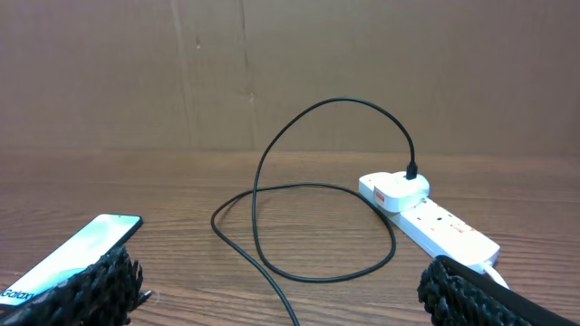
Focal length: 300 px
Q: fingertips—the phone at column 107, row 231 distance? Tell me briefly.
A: Around 40.0 cm, I'd say.
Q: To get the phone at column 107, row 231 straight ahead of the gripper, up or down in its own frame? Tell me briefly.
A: It's down in the gripper's frame.
